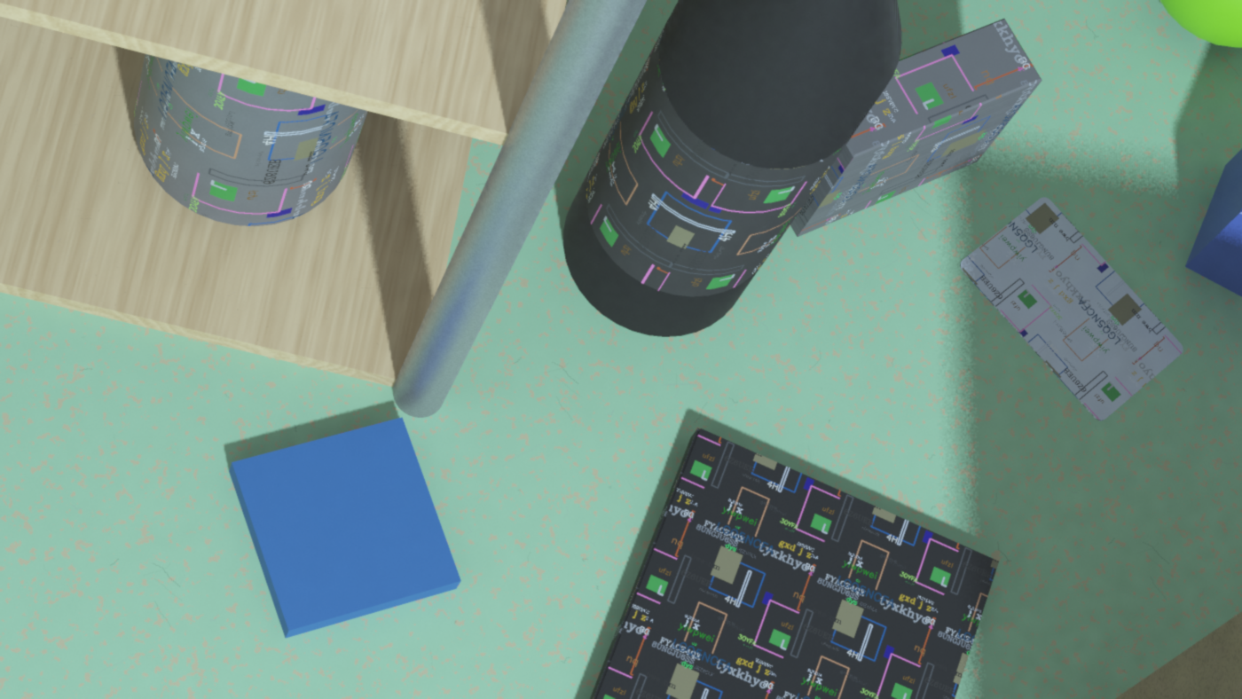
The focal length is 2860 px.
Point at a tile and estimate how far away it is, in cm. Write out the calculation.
Location: (343, 527)
Edges: (257, 554), (430, 496)
Apparent size = sqrt((430 - 257)^2 + (554 - 496)^2) = 182 px
Physical size: about 6.8 cm
Distance = focal length * physical size / apparent size = 2860 * 6.8 / 182 = 106.9 cm
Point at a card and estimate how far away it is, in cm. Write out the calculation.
Location: (1072, 308)
Edges: (1001, 229), (1142, 386)
Apparent size = sqrt((1142 - 1001)^2 + (386 - 229)^2) = 211 px
Physical size: about 8.5 cm
Distance = focal length * physical size / apparent size = 2860 * 8.5 / 211 = 115.2 cm
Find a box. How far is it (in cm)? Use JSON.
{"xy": [926, 122], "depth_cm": 109.3}
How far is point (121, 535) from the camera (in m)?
1.031
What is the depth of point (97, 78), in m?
1.089
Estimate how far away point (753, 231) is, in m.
1.029
